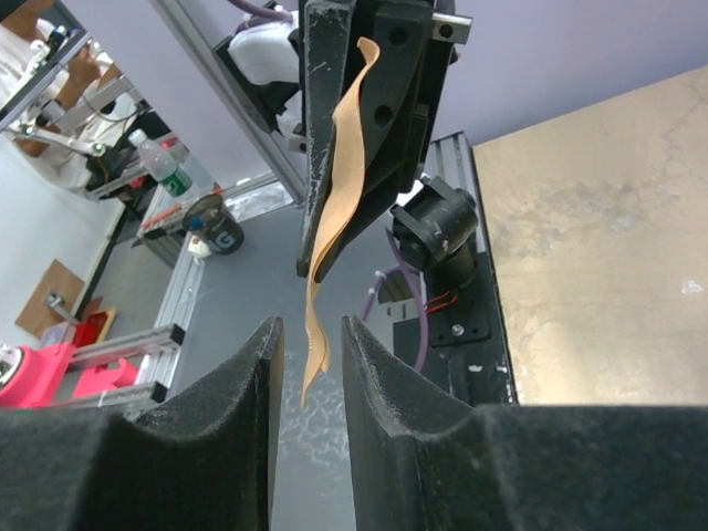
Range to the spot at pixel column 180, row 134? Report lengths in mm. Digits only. 998
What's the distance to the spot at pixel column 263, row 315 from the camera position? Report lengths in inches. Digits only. 29.1
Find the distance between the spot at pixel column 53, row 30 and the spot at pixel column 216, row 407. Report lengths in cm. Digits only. 170.5
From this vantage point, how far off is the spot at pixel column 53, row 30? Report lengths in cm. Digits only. 135.4
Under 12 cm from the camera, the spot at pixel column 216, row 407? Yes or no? Yes.
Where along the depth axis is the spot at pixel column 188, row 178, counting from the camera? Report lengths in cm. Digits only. 111.6
